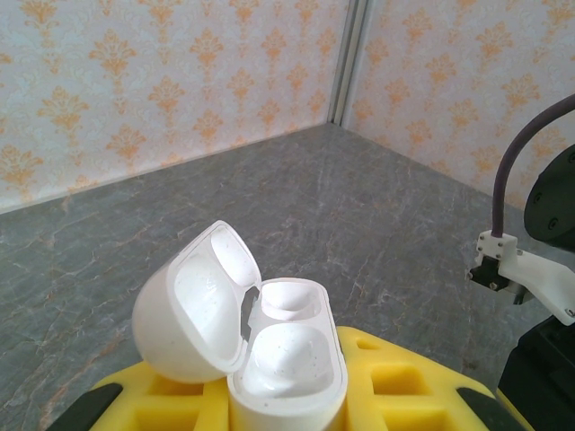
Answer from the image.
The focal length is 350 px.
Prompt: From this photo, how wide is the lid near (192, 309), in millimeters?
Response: The lid near (192, 309): about 22mm.

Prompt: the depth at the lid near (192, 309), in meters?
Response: Around 0.061m.

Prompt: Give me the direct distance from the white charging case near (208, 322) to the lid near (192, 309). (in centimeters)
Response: 0.4cm

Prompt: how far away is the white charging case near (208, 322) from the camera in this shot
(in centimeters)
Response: I'd estimate 6.3cm.

